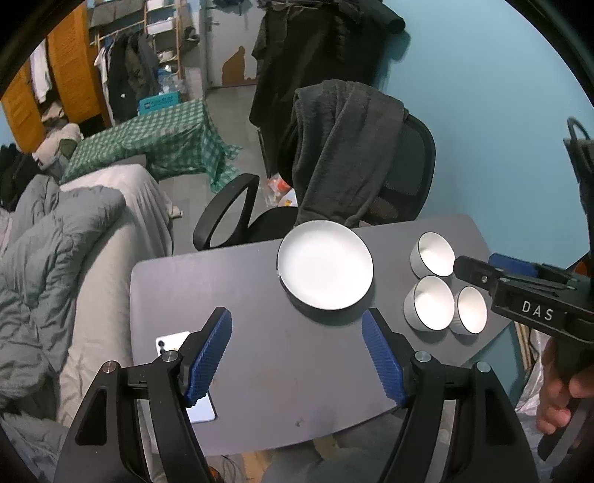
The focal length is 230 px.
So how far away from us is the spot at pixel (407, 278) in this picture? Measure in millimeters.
454 mm
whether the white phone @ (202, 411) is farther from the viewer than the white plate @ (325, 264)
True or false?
False
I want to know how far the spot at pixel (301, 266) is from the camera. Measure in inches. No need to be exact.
16 in
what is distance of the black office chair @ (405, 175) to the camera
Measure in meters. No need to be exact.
0.55 m
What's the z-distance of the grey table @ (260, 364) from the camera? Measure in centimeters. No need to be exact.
34 cm
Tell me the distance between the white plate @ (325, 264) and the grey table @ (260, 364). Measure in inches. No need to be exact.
9 in
